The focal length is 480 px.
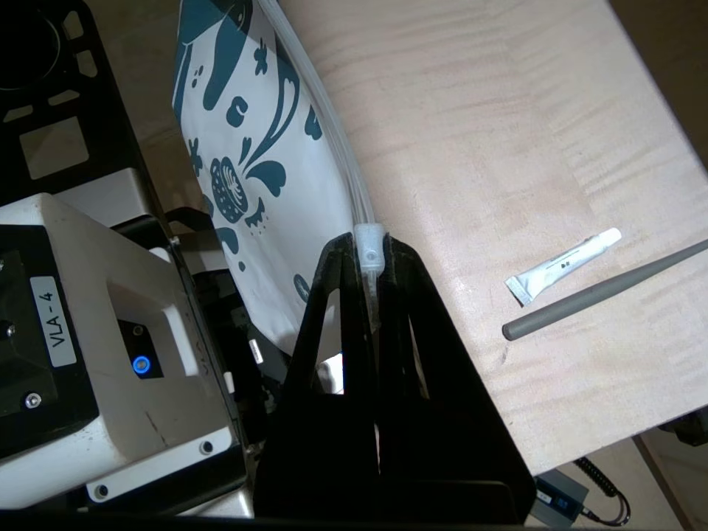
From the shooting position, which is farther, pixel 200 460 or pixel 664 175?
pixel 200 460

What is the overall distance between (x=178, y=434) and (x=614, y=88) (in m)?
0.36

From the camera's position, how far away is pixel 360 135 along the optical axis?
12.66 inches

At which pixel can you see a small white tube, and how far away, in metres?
(561,266), 0.294 metres

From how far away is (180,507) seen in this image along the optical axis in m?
0.39

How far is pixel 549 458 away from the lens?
28.2 centimetres

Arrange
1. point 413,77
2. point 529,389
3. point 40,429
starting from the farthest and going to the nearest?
point 413,77 → point 529,389 → point 40,429

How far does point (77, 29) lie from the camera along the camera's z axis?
0.50m

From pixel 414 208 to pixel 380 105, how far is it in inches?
2.92

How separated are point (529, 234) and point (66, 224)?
26.5cm

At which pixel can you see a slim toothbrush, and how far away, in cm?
(629, 279), 29.7 cm

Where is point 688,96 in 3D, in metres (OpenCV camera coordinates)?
(0.219, -0.111, 0.325)

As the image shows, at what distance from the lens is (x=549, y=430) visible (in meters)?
0.28

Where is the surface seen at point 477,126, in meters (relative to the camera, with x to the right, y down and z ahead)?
(0.080, -0.091, 0.318)

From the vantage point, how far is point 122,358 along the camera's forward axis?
0.785 ft

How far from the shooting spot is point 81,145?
1.515 ft

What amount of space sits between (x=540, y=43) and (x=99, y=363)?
33.3 cm

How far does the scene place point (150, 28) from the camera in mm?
1204

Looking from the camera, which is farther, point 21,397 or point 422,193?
point 422,193
